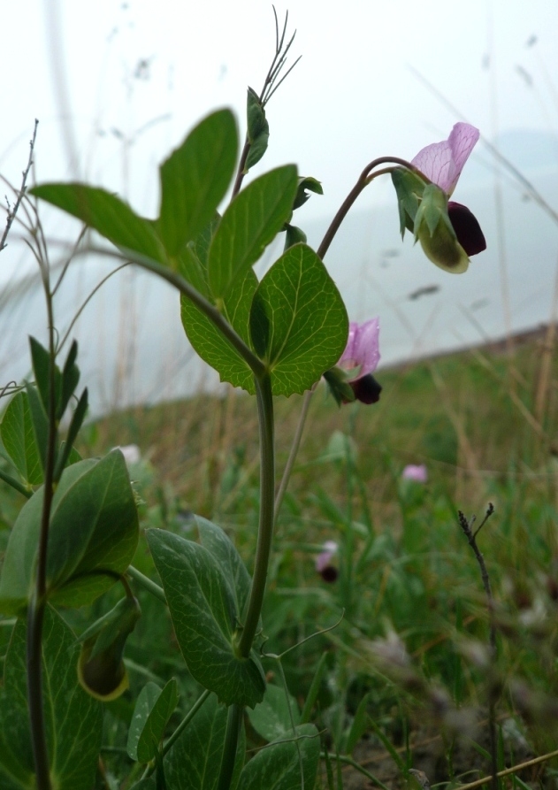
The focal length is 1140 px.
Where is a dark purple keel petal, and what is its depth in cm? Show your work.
Location: (466, 228)
Edge pixels: (451, 200), (478, 252)
Apparent span = √((478 - 451)² + (252 - 200)²) = 59 px
Real span ≈ 1.3 cm
Distance = focal length × real span / apparent span = 1140 × 1.3 / 59 = 25.1 cm
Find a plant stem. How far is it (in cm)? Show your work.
Location: (323, 249)
Edge pixels: (275, 515), (370, 162)
Apparent span = √((370 - 275)² + (515 - 162)²) = 366 px
Real span ≈ 8.3 cm
Distance = focal length × real span / apparent span = 1140 × 8.3 / 366 = 25.9 cm
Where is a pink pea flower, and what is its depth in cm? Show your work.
Location: (447, 180)
Edge pixels: (454, 126), (470, 254)
Apparent span = √((470 - 454)² + (254 - 126)²) = 129 px
Real span ≈ 2.9 cm
Distance = focal length × real span / apparent span = 1140 × 2.9 / 129 = 25.6 cm
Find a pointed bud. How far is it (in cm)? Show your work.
Location: (107, 652)
Edge pixels: (94, 696), (124, 598)
Apparent span = √((124 - 94)² + (696 - 598)²) = 102 px
Real span ≈ 2.0 cm
Distance = focal length × real span / apparent span = 1140 × 2.0 / 102 = 22.4 cm
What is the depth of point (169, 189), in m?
0.195
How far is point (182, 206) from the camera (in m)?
0.197
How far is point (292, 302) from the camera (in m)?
0.240
